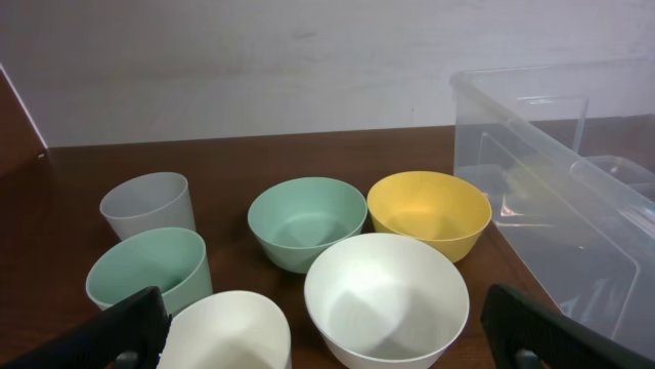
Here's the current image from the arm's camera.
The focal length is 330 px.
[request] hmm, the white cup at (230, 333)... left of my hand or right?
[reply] Left
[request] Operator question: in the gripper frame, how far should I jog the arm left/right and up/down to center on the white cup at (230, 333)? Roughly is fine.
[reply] Left by 7 cm, then down by 13 cm
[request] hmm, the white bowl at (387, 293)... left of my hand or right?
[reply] Right
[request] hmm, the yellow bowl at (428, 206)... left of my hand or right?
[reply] Right
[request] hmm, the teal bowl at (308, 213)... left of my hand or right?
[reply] Left
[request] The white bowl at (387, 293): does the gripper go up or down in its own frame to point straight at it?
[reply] Down
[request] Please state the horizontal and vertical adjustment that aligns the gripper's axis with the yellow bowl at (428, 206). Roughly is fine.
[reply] Right by 12 cm, then down by 12 cm
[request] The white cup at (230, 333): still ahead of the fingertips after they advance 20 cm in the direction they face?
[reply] No
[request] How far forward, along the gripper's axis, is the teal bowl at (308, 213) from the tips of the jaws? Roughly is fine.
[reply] 27 cm
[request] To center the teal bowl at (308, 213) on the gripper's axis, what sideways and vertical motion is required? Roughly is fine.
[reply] Left by 2 cm, then down by 13 cm
